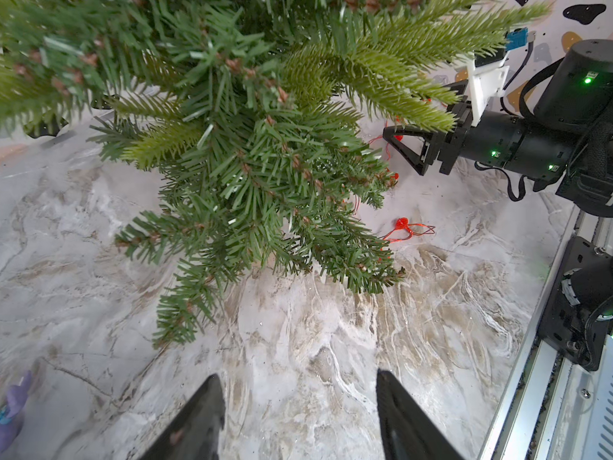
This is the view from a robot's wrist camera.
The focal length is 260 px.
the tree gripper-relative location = 3.7cm left, then 9.5cm up, then 6.8cm forward
